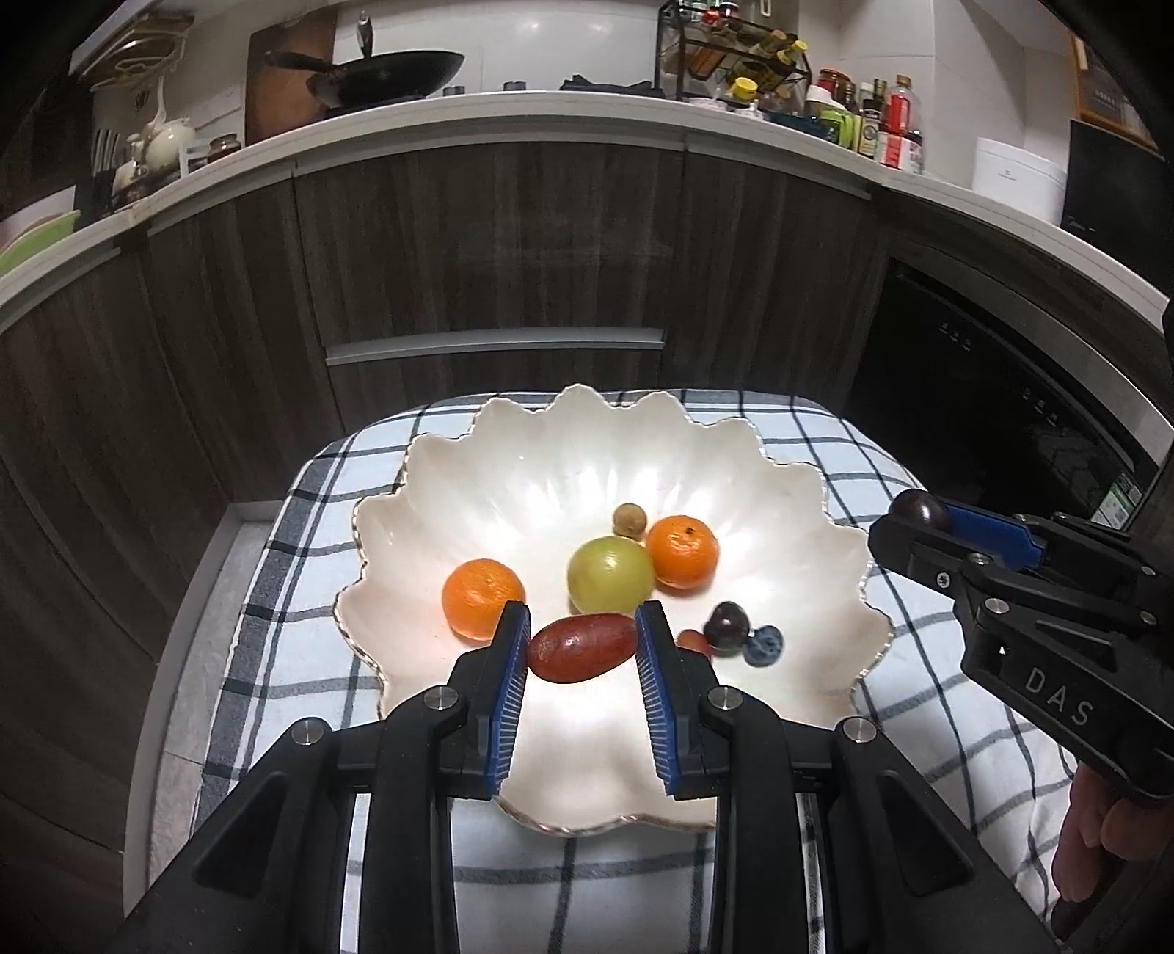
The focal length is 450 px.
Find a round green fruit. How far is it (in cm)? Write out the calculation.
Location: (611, 574)
Endpoints: (566, 573), (654, 576)
Span in the image = √((654 - 566)² + (576 - 573)²) = 88 px
Actual span ≈ 4.5 cm
Distance = focal length × actual span / span in the image = 450 × 4.5 / 88 = 23.0 cm
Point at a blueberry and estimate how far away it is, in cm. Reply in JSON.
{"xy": [765, 646], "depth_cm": 22.1}
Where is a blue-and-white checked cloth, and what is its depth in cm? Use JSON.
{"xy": [871, 482], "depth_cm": 35.3}
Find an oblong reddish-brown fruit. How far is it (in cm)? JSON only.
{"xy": [582, 648], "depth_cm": 11.0}
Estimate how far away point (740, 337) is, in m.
0.72
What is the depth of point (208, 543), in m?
0.74
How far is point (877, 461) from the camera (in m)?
0.38
